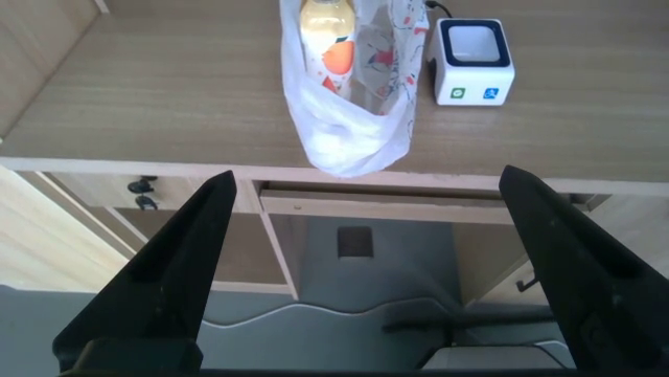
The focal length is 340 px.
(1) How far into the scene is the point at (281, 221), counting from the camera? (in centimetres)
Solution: about 71.2 cm
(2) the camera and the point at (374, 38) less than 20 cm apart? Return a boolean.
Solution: false
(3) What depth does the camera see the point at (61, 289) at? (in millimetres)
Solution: about 981 mm
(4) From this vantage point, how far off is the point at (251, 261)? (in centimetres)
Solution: about 96.5 cm
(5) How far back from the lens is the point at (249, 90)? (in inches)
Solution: about 19.5 in
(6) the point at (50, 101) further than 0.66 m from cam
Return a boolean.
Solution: false
